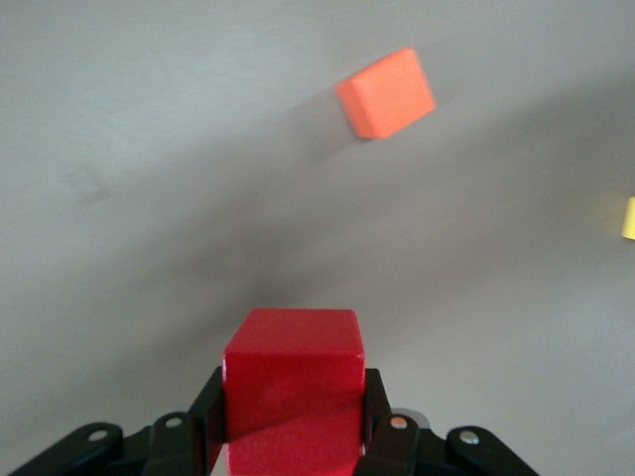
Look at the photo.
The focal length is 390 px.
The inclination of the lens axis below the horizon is 68°.
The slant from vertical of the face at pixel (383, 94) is 88°.
